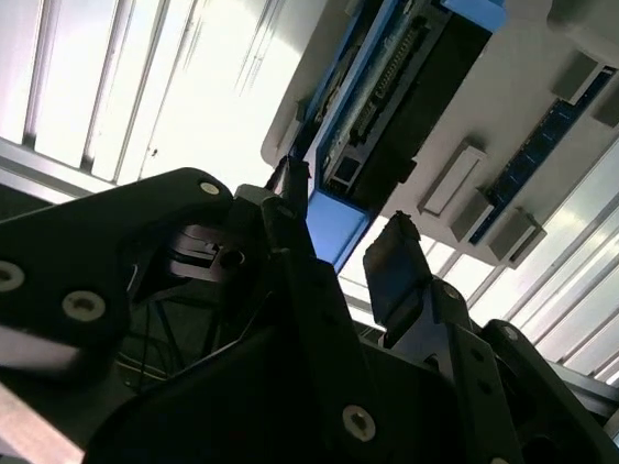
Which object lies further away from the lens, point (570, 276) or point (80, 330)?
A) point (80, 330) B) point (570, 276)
B
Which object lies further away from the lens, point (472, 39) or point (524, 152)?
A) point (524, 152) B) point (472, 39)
A
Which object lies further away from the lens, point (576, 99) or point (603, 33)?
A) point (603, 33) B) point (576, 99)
B
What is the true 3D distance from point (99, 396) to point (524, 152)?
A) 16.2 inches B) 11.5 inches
B
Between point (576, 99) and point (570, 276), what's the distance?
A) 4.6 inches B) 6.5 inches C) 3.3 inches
B
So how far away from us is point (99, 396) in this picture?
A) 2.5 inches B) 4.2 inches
A
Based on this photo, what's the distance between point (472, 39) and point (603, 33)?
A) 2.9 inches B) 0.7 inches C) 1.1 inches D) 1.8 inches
D
